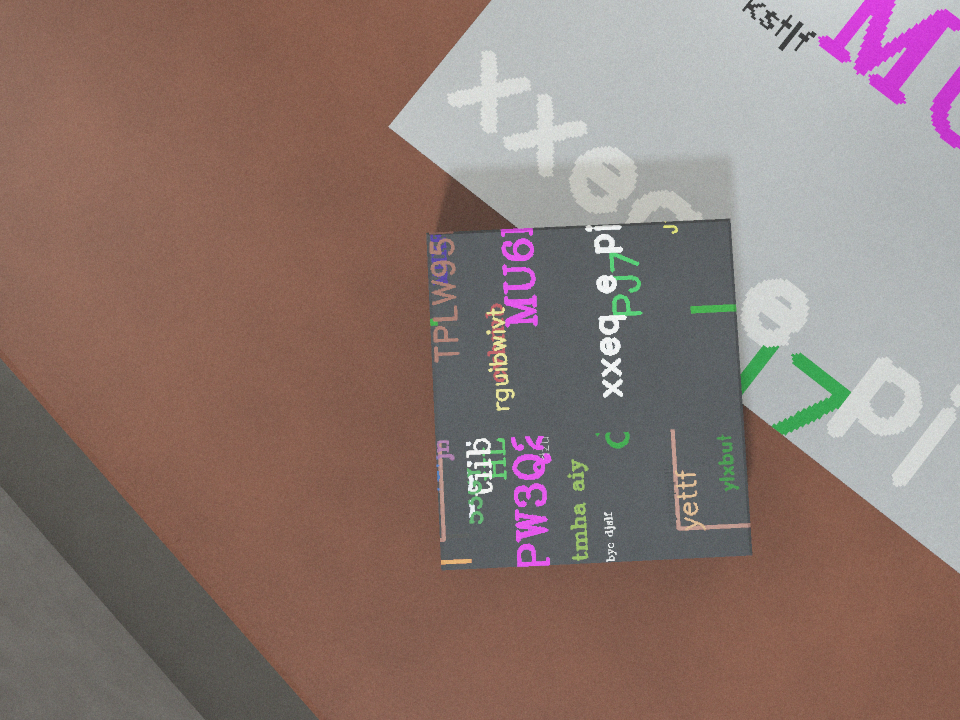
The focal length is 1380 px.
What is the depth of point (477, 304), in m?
0.328
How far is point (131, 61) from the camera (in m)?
0.364
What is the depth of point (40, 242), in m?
0.360
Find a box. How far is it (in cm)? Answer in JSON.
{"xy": [587, 394], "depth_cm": 32.6}
